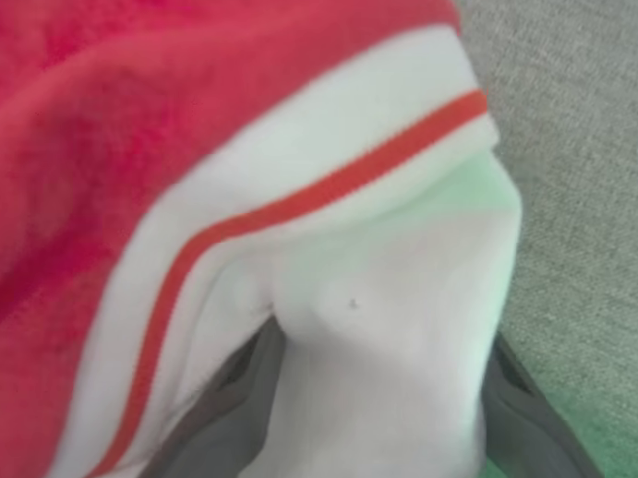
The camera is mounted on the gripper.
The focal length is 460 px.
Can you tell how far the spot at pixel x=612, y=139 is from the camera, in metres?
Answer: 0.106 metres
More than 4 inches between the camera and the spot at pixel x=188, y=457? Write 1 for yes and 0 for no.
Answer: 0
